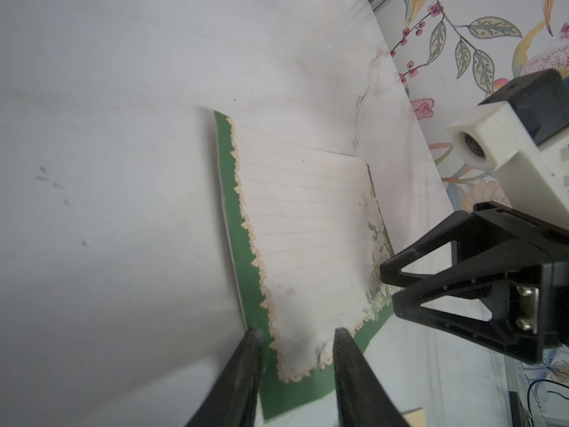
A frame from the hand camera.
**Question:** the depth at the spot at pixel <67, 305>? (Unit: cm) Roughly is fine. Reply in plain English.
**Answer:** From the lens, the spot at pixel <67, 305> is about 7 cm away.

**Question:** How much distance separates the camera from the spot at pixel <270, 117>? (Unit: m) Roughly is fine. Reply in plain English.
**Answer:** In this image, the depth of the spot at pixel <270, 117> is roughly 0.15 m.

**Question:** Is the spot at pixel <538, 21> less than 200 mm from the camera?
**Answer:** nope

